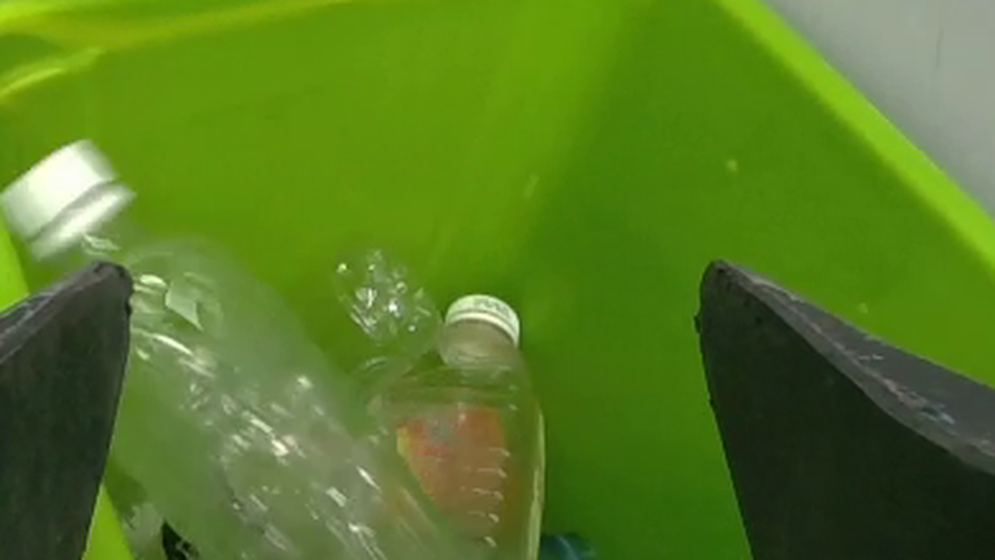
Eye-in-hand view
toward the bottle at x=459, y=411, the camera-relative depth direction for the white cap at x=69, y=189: farther
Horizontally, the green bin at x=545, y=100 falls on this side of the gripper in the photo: right
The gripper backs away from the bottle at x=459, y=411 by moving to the left.
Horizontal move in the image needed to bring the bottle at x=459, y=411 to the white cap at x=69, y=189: left.
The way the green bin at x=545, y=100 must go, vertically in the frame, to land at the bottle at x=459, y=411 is down.
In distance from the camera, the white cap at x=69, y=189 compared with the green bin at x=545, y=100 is closer.
